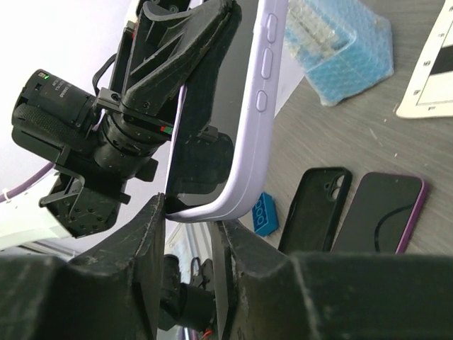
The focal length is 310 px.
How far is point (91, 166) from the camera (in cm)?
28.7
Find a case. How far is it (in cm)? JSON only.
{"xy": [323, 188], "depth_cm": 40.3}
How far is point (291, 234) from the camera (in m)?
0.414
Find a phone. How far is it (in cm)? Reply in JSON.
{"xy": [377, 227], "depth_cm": 31.0}
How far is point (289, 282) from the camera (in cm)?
4.0
